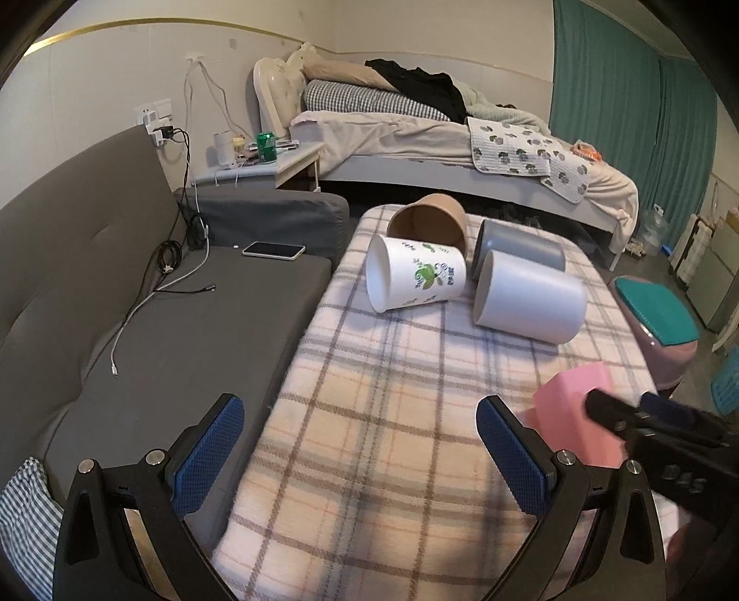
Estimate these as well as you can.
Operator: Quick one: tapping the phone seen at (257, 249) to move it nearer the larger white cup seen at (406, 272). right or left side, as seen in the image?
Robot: Left
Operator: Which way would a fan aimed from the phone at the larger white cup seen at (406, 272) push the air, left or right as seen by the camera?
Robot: Right
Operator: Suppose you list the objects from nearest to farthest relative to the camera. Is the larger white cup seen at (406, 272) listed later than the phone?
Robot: No
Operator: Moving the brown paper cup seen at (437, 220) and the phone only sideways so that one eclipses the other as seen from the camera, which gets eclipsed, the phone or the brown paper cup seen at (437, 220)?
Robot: The phone
